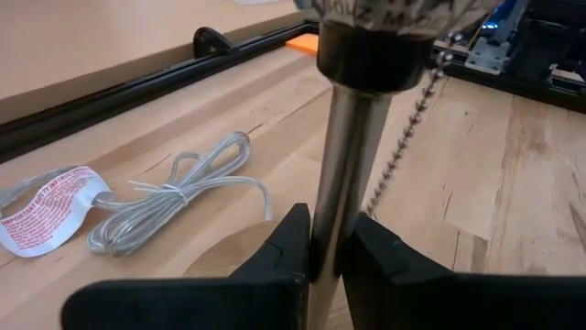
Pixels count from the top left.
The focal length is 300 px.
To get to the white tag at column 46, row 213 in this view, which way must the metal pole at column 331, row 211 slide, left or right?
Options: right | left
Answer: left
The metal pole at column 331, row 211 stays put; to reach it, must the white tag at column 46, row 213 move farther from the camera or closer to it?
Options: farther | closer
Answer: closer
